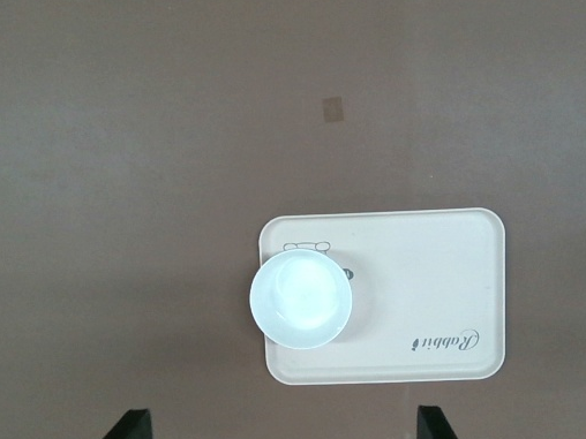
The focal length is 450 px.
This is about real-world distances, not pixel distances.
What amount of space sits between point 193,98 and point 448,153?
32.3 centimetres

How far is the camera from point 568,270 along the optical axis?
0.539 m

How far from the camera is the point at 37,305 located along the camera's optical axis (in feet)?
1.975

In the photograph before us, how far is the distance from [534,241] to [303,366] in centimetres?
33.3

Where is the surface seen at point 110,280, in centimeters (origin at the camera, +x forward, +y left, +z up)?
(59.2, 23.9, -8.1)

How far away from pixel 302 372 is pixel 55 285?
0.345 m

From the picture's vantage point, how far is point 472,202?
546 mm

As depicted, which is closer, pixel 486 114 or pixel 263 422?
pixel 486 114

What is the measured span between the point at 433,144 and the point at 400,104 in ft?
0.207

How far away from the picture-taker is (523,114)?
536 mm

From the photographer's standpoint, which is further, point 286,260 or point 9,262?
point 9,262

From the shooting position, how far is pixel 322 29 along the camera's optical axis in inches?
21.79

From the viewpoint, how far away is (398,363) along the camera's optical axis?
1.841ft

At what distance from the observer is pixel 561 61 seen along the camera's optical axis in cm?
53.0

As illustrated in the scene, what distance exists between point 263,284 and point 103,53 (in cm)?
35.1

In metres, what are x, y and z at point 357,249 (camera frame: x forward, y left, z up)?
(0.561, -0.081, -0.038)

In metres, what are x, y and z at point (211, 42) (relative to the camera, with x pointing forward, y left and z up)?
(0.566, 0.099, 0.217)

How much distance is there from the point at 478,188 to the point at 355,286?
0.195 metres

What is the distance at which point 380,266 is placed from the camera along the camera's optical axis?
55.9 cm

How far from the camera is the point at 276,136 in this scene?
0.564 m
